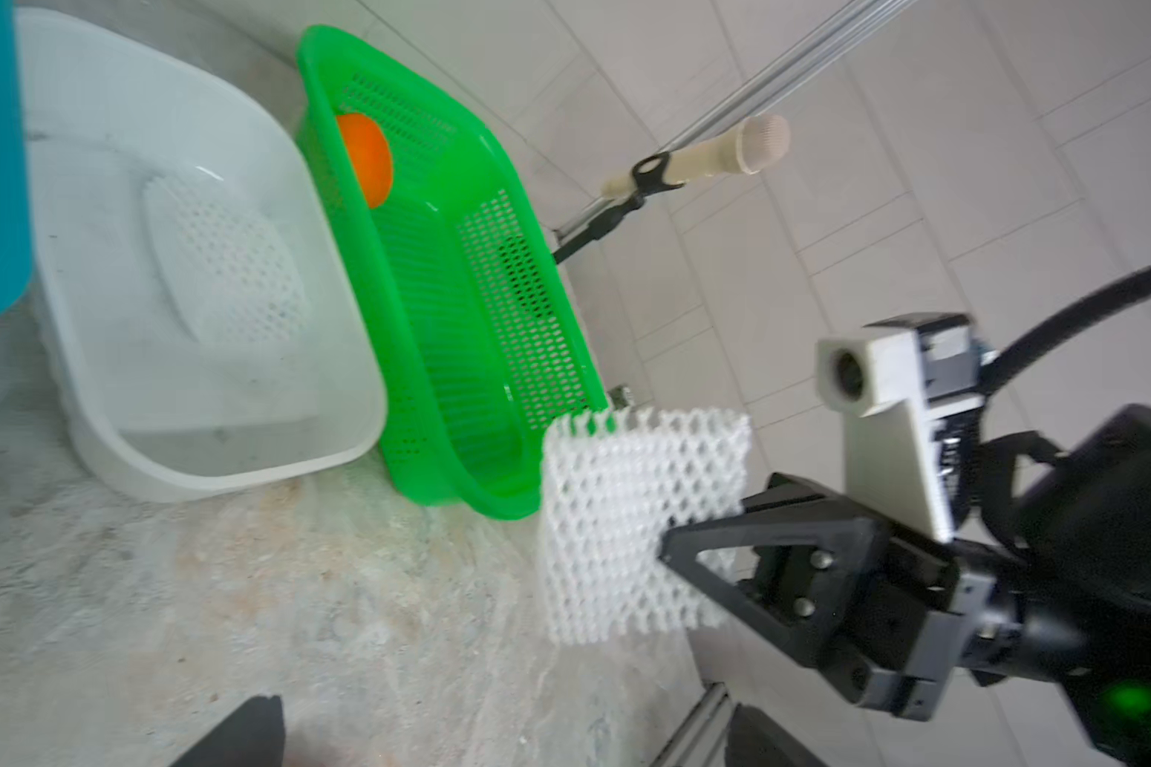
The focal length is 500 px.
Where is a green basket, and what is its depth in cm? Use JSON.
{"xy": [470, 322], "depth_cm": 54.0}
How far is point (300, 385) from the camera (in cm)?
35.2
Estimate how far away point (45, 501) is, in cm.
22.8
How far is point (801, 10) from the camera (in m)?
0.588
